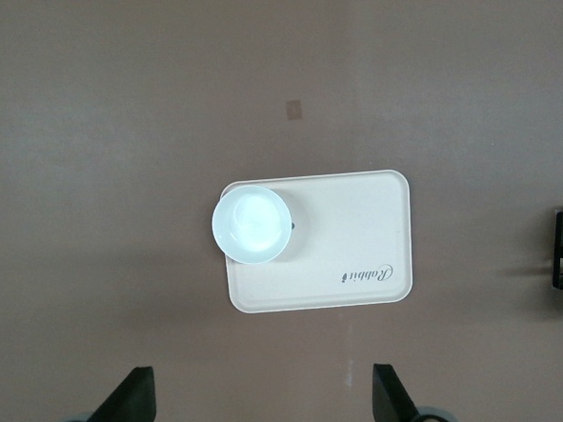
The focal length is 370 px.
Break down the path from the hand to the white bowl @ (251, 219) into its three gripper-frame parts. A rough figure will do.
=> You'd move 5 cm to the left, 5 cm up and 43 cm forward.
